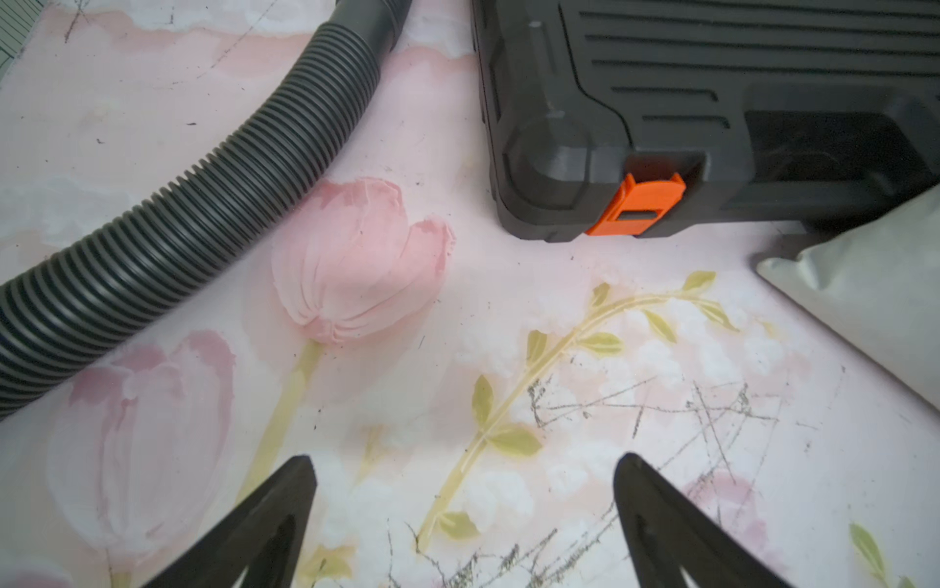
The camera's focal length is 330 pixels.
Relative to my gripper, is the orange latch @ (636, 205) on the left or the right? Answer in a sentence.
Answer: To center on the orange latch @ (636, 205), the arm must translate right.
Forward gap along the approach axis between gripper tips and the orange latch @ (636, 205), in inches? Answer in a sentence.
Answer: Along where the gripper points, the separation between its tips and the orange latch @ (636, 205) is 4.5 inches.
